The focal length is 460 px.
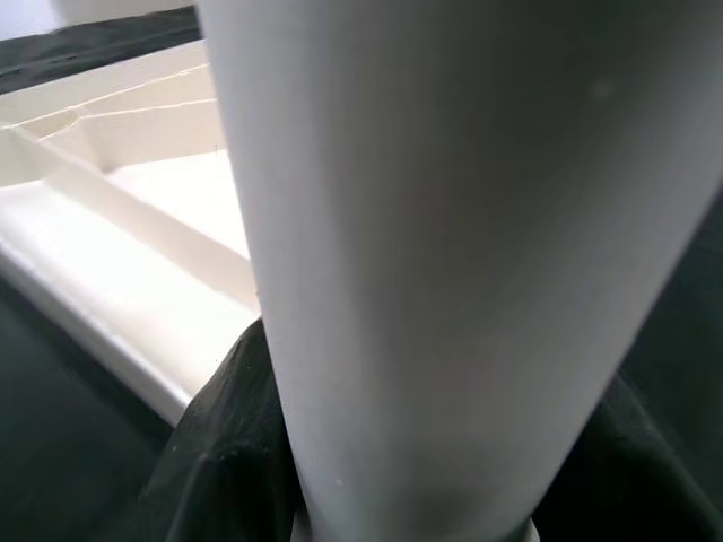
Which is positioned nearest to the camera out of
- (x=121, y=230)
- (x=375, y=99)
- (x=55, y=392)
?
(x=375, y=99)

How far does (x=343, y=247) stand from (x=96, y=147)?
0.280 meters

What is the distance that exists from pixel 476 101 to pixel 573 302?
0.025m

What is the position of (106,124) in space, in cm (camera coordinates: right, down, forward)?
(-15.4, -8.4, 27.5)

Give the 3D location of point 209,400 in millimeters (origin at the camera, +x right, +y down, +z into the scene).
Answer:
(-21, 19, 62)

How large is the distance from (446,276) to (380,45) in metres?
0.023

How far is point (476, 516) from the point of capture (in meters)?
0.057

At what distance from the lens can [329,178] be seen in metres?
0.046

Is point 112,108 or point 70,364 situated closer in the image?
point 70,364

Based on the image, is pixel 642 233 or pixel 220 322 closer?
pixel 642 233

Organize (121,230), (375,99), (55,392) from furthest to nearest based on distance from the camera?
(121,230)
(55,392)
(375,99)

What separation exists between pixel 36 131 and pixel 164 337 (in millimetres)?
176

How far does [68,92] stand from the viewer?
0.932 ft

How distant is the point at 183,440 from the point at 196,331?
123 mm

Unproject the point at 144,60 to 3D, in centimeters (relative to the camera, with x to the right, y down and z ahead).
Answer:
(-15.1, -14.2, 31.8)

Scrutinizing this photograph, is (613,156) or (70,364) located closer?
(613,156)

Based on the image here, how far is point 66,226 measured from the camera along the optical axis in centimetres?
23.2

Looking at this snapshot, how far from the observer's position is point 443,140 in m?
0.041

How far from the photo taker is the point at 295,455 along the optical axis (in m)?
0.062

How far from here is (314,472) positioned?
6.0 centimetres

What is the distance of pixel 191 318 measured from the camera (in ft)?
0.587

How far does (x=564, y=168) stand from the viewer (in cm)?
4.1

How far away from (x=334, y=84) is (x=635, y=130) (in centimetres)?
2.7
